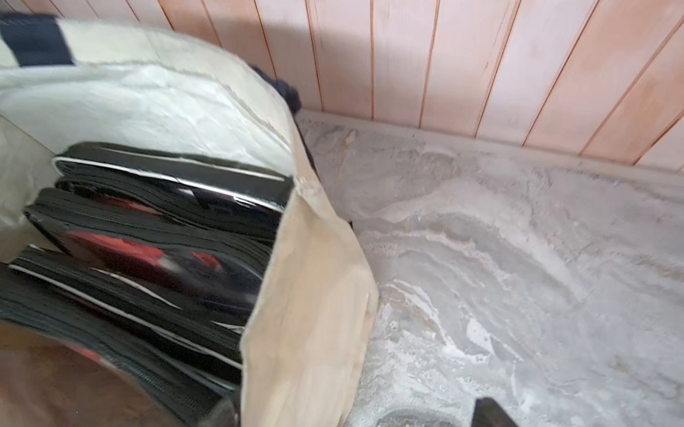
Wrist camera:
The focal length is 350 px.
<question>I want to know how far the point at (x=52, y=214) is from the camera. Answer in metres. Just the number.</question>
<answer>0.28</answer>
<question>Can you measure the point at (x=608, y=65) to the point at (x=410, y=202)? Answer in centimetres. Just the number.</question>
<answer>24</answer>
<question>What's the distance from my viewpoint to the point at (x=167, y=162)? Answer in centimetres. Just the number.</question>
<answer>28</answer>
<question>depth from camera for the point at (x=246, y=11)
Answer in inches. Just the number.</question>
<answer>17</answer>
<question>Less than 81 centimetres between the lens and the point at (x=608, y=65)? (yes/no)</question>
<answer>Yes.</answer>
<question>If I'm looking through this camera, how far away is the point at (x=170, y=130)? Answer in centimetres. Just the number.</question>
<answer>27</answer>
